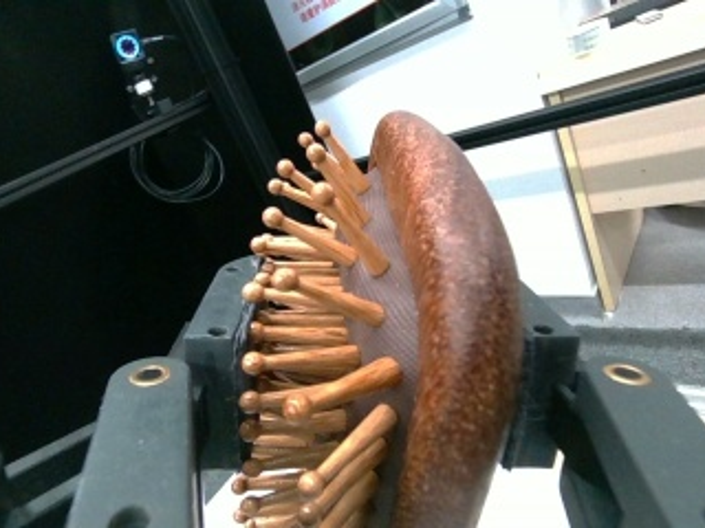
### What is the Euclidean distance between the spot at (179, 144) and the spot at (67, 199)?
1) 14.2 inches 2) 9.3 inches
1

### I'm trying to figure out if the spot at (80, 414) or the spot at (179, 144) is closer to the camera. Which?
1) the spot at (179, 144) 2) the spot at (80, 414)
2

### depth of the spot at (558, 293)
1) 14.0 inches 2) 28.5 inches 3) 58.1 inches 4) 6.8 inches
3

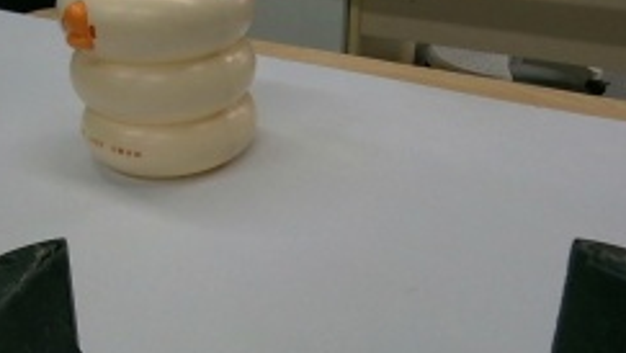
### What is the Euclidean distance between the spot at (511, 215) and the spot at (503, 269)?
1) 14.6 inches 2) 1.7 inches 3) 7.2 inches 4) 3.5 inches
2

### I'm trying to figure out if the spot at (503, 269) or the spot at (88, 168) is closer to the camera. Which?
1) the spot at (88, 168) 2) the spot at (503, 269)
2

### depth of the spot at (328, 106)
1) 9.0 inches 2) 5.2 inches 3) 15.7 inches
3

